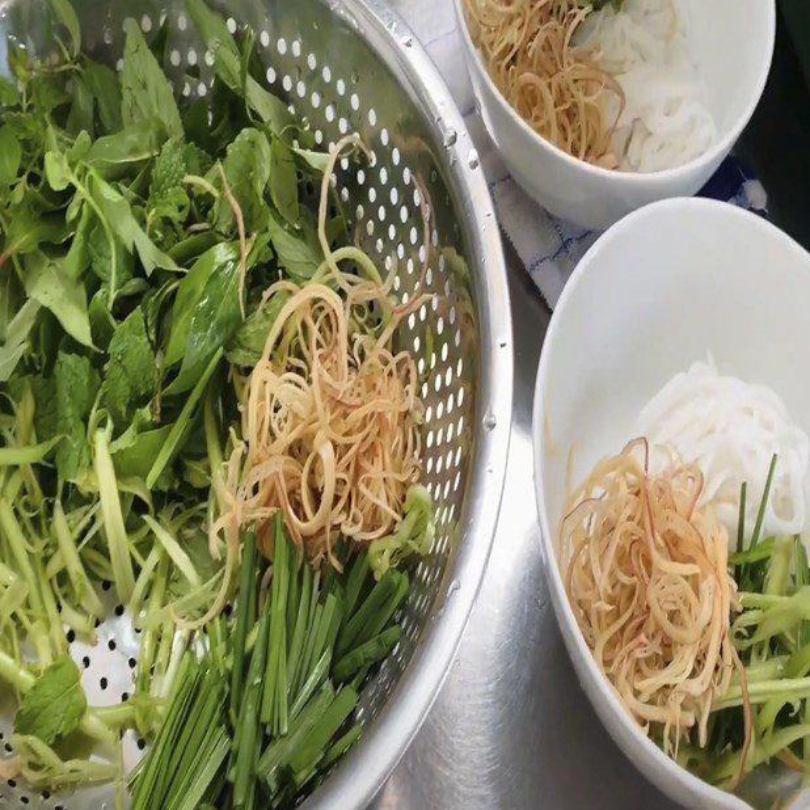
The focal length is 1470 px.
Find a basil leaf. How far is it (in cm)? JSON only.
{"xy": [210, 324], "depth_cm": 50.9}
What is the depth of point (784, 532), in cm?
52.8
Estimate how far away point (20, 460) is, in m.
0.511
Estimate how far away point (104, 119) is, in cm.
53.7
